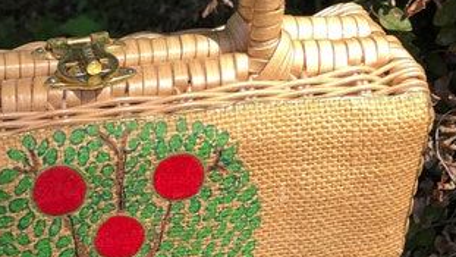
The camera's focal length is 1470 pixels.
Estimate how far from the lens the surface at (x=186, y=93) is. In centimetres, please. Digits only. 59.0
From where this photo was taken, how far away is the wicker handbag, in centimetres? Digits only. 58.3
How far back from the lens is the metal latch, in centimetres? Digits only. 58.9
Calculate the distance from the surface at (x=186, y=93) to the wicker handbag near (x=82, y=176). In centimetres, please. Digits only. 5.4
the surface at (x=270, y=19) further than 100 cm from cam No
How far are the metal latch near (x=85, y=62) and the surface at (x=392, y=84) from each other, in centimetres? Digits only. 12.7
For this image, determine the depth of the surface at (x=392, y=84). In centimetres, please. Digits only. 60.7
